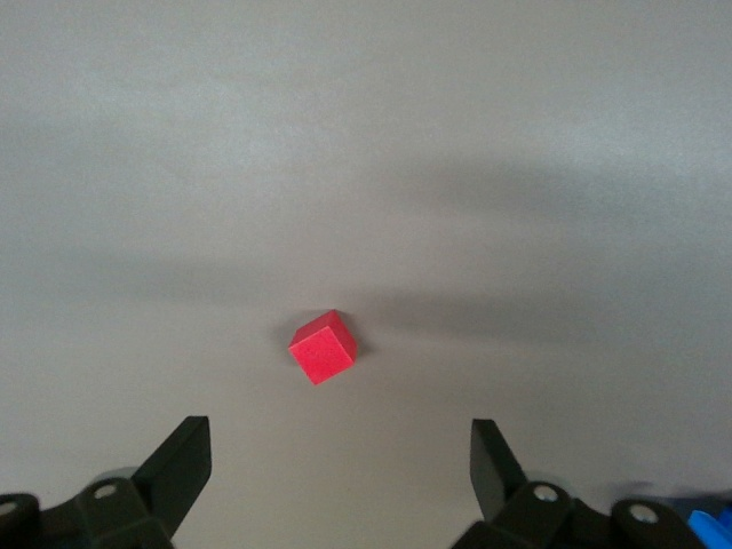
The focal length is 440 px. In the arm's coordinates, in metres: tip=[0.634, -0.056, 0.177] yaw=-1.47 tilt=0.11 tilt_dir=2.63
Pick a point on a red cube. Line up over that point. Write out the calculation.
Red cube: at (324, 345)
Spot straight below the gripper: (370, 321)
Error right in the picture ≈ -0.030 m
Error up in the picture ≈ -0.008 m
Picture right, in the arm's axes = (cos(yaw), sin(yaw)) = (cos(-1.47), sin(-1.47)) = (0.101, -0.995)
Picture up, in the arm's axes = (-sin(yaw), cos(yaw)) = (0.995, 0.101)
Move = error right * picture right + error up * picture up = -0.030 * (0.101, -0.995) + (-0.008) * (0.995, 0.101) = (-0.011, 0.029) m
Target = tip + move = (0.634, -0.056) + (-0.011, 0.029) = (0.623, -0.027) m
Length of the move = sqrt((-0.011)^2 + 0.029^2) = 0.031 m
Already lined up (within 0.02 m)? 0.031 >= 0.02, so no
